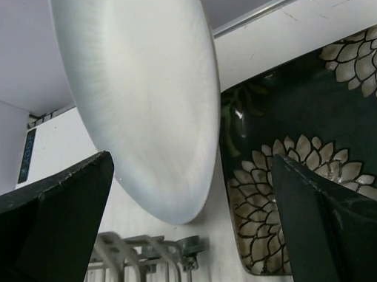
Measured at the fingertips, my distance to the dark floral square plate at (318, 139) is 168 mm.
